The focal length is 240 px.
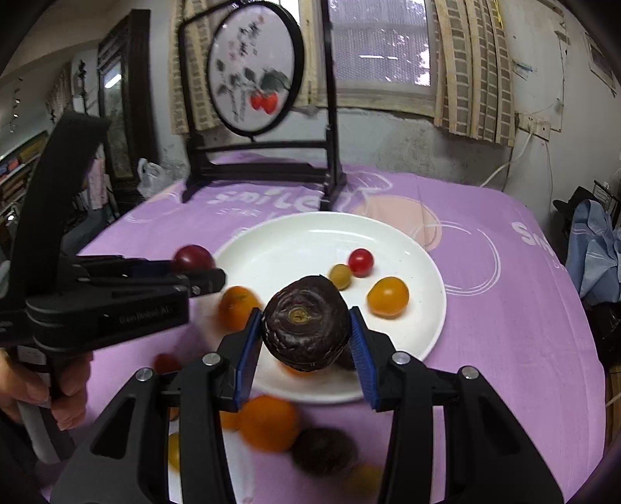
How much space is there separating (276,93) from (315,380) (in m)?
0.416

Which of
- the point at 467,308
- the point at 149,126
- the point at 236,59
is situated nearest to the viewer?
the point at 467,308

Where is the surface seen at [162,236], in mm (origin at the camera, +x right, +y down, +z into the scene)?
(-263, -31, 373)

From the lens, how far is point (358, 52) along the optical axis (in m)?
0.736

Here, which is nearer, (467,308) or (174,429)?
(174,429)

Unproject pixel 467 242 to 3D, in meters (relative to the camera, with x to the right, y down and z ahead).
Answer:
(0.235, -0.017, 0.293)

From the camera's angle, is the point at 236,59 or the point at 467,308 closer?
the point at 467,308

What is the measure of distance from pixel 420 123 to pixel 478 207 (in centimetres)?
64.3

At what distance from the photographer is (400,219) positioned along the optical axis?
0.349m

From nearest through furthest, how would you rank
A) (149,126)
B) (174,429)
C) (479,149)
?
(174,429) < (479,149) < (149,126)

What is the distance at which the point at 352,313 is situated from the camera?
112mm

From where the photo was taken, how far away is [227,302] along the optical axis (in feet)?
0.678

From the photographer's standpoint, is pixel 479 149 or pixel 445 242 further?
pixel 479 149

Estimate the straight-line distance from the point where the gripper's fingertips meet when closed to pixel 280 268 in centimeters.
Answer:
16.7

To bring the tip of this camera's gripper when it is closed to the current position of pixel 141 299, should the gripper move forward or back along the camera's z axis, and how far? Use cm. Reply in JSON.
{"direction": "back", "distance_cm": 5.0}

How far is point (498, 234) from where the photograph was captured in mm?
295

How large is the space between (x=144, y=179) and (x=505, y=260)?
1.453m

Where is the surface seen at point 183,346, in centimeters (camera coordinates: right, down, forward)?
(-12.8, 9.5, 20.8)

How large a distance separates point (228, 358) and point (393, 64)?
111.6 centimetres

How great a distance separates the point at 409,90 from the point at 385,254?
87.6cm

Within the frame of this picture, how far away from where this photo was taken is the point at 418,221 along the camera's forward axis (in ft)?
1.111

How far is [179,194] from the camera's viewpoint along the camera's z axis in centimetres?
52.0

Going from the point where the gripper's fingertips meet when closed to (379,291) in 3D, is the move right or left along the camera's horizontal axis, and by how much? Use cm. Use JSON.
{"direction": "right", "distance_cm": 6.6}

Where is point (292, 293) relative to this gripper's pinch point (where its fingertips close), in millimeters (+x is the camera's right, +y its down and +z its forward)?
(-9, -17, -14)

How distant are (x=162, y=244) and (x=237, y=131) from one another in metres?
0.284

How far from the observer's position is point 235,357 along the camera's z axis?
0.080 meters

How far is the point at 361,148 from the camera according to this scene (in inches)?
38.01
